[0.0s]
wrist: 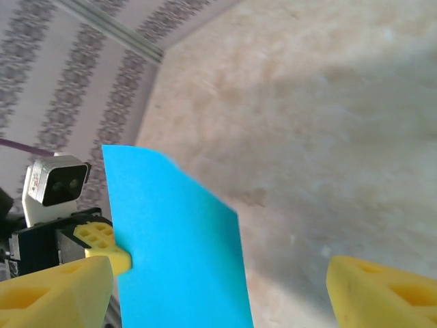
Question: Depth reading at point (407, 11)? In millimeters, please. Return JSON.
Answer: {"answer_mm": 312}

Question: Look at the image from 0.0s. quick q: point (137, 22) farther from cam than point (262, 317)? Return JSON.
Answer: {"answer": true}

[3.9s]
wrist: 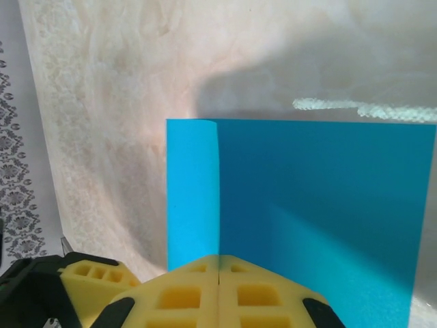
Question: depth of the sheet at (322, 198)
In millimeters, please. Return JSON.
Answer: {"answer_mm": 96}

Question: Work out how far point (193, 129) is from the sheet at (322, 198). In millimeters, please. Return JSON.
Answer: {"answer_mm": 75}

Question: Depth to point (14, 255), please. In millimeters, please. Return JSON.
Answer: {"answer_mm": 587}

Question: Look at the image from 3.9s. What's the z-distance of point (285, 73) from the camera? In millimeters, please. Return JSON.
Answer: {"answer_mm": 99}

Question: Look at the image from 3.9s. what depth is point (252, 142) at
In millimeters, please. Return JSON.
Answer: {"answer_mm": 115}

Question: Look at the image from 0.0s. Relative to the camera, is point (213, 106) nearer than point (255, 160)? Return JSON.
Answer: {"answer": false}

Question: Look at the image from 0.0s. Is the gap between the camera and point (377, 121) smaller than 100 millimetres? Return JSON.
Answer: {"answer": false}

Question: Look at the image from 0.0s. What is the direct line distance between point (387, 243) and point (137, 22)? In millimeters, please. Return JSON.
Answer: {"answer_mm": 824}

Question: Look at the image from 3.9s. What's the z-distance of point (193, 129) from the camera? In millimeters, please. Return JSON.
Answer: {"answer_mm": 143}

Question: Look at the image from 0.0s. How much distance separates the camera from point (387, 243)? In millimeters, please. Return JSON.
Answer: {"answer_mm": 253}

